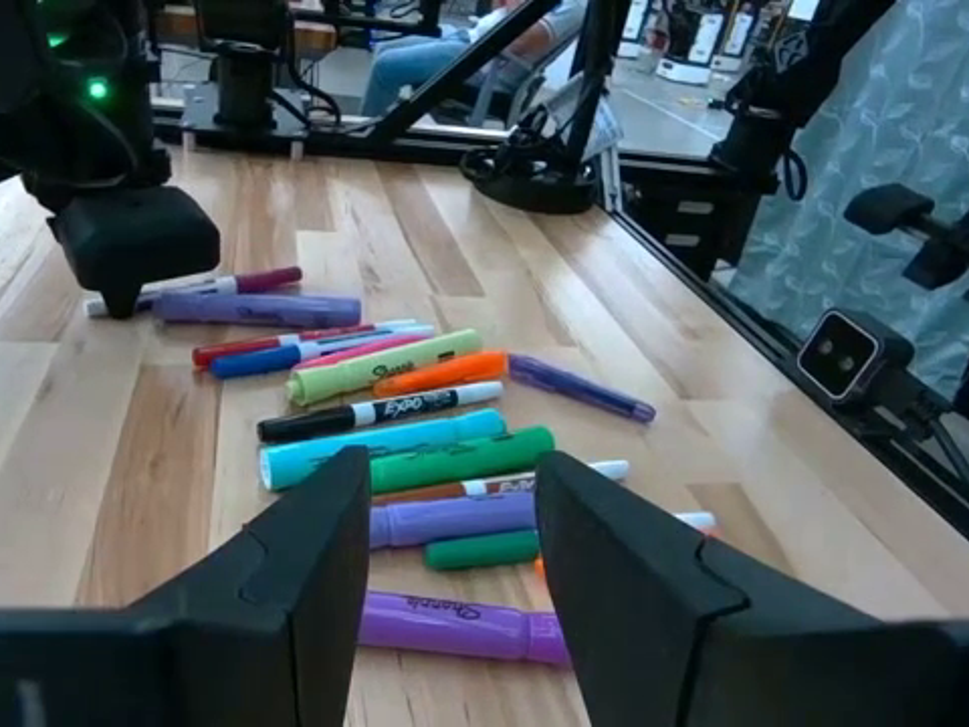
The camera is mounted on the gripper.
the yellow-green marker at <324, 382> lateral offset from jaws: 5.4 cm left
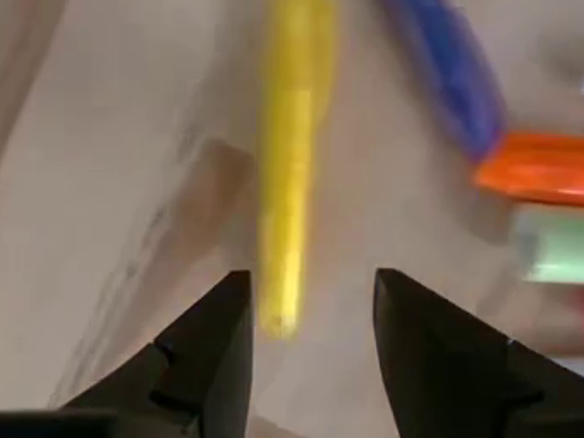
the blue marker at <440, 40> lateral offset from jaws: 3.0 cm right
